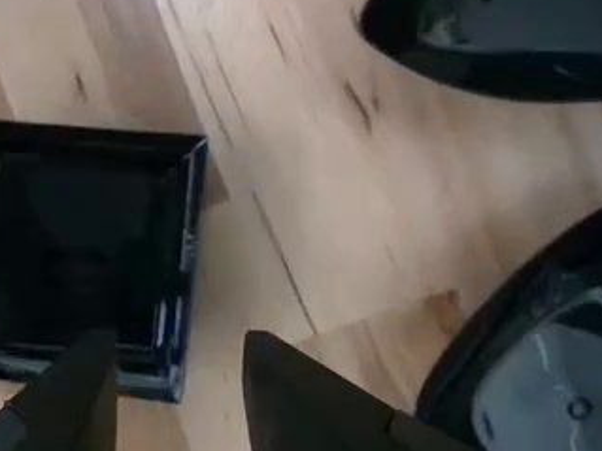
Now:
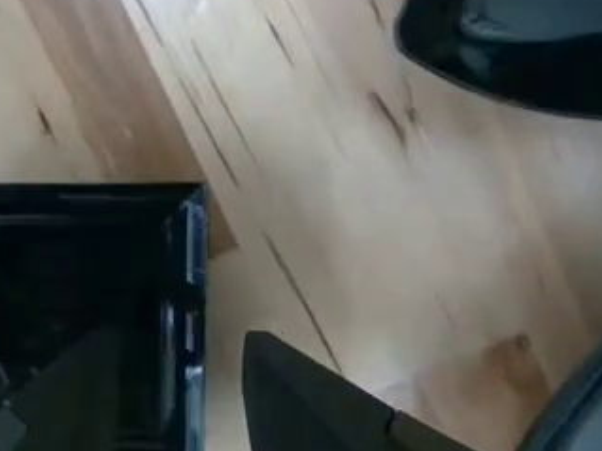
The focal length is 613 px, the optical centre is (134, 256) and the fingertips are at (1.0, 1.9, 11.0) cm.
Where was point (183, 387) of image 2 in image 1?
[173, 313]
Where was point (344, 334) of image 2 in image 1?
[310, 279]
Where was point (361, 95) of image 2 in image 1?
[337, 84]
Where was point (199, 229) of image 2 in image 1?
[198, 174]
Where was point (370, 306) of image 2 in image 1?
[333, 257]
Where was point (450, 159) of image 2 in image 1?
[404, 140]
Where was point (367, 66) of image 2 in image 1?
[345, 65]
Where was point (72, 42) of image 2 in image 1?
[108, 22]
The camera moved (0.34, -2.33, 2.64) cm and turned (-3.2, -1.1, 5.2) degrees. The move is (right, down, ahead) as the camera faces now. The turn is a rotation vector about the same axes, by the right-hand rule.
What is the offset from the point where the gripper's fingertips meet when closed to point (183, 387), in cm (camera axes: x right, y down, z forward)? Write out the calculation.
In image 1: (173, 313)
Lens distortion: small
Corrected for the turn = (173, 313) rotated by (3.2, 1.1, -5.2) degrees = (188, 274)
Parallax in y = 274 - 387 = -113 px
Pixels from centre = 274 - 256 = 18 px
Depth = (focal length * move down - pixels from centre * move ahead) / parallax = (613 * (-2.33) - 18 * 2.64) / (-113) = (-1428.29 - 47.52) / (-113) = -1475.81 / (-113) = 13.1 cm
Right of the camera = (x - centre x) * depth / focal length = (183 - 134) * 13.1 / 613 = 1.0 cm
Down from the camera = (y - centre y) * depth / focal length = (387 - 256) * 13.1 / 613 = 2.8 cm
Offset = (right, down, depth) - fingertips = (1.0, 2.8, 13.1) - (1.0, 1.9, 11.0) = (0.0, 0.9, 2.1) cm
Between the fingers? no
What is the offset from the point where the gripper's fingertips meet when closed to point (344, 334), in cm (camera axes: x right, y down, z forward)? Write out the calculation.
In image 1: (310, 279)
Lens distortion: small
Corrected for the turn = (310, 279) rotated by (3.2, 1.1, -5.2) degrees = (323, 228)
Parallax in y = 228 - 334 = -106 px
Pixels from centre = 228 - 256 = -28 px
Depth = (focal length * move down - pixels from centre * move ahead) / parallax = (613 * (-2.33) - (-28) * 2.64) / (-106) = (-1428.29 - (-73.92)) / (-106) = -1354.37 / (-106) = 12.8 cm
Right of the camera = (x - centre x) * depth / focal length = (344 - 134) * 12.8 / 613 = 4.4 cm
Down from the camera = (y - centre y) * depth / focal length = (334 - 256) * 12.8 / 613 = 1.6 cm
Offset = (right, down, depth) - fingertips = (4.4, 1.6, 12.8) - (1.0, 1.9, 11.0) = (3.4, -0.3, 1.8) cm
Between the fingers? no
